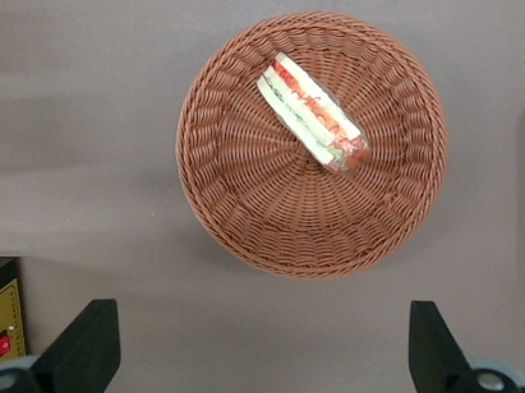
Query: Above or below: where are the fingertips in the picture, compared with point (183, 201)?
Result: The fingertips appear below point (183, 201) in the picture.
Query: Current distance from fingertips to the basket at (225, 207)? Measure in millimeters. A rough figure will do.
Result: It's 420 mm.
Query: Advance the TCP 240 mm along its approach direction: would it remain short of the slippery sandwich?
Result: yes
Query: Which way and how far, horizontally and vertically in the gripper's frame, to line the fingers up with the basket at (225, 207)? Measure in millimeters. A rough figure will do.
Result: In the gripper's own frame, pointing the fingers straight at the basket at (225, 207) calls for a shift of 78 mm left and 83 mm down.
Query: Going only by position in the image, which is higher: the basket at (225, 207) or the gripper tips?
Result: In the image, the basket at (225, 207) appears higher than the gripper tips.
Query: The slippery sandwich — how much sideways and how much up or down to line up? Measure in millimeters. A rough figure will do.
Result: Move 22 mm right and 34 mm up to align with the slippery sandwich.
